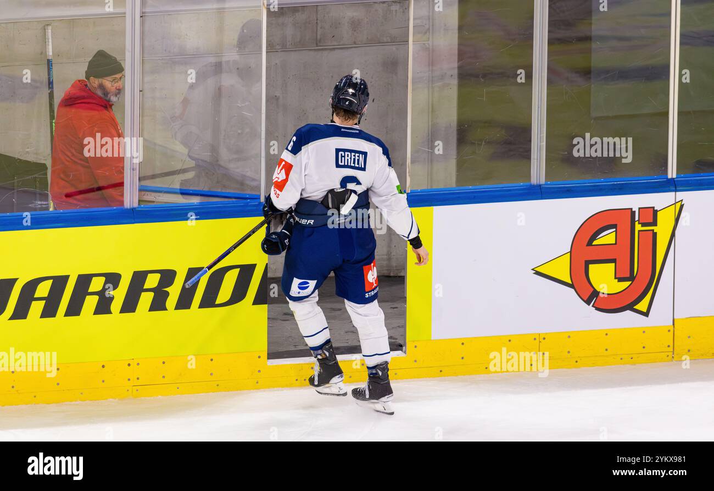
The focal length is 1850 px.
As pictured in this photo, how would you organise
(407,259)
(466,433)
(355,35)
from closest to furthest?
(466,433)
(407,259)
(355,35)

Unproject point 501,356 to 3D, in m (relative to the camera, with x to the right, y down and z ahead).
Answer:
(0.86, 0.66, 11.00)

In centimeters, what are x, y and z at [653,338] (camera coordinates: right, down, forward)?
(182, 57, 1137)

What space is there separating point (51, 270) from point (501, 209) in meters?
2.78

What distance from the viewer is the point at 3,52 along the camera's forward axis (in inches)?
377

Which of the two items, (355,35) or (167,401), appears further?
(355,35)

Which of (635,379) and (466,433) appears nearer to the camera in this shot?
(466,433)

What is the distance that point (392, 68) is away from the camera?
53.8 ft

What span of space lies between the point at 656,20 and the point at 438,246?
200 cm

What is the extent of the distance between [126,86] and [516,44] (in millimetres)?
2506

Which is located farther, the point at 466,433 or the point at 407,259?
the point at 407,259

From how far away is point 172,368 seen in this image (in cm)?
997

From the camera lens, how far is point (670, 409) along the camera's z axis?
9.66 m

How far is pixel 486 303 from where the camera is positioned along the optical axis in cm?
1091

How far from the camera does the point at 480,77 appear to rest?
1118cm

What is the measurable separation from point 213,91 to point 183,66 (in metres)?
0.23

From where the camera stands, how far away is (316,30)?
16.2 m

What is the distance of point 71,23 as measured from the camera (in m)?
9.85

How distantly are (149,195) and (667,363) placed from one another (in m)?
3.48

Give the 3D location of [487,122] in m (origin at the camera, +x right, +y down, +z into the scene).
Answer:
(0.79, -0.74, 11.17)

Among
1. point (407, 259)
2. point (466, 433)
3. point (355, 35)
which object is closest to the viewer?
point (466, 433)

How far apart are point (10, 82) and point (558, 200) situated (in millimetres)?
3368

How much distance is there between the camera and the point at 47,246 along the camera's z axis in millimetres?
9484
